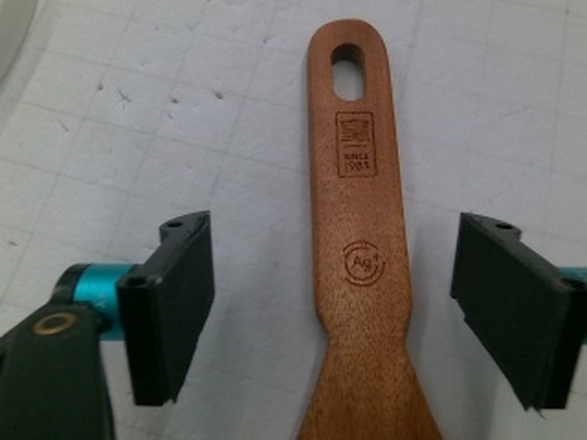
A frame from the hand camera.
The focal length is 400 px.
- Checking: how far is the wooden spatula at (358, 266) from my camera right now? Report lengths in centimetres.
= 10.3
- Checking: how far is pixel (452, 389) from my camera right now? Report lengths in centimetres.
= 10.4
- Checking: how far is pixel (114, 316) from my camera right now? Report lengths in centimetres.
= 7.0
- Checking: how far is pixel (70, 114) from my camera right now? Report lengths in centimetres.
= 12.7
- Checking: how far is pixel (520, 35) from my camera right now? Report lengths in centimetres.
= 13.2
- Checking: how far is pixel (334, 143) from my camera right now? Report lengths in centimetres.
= 11.3
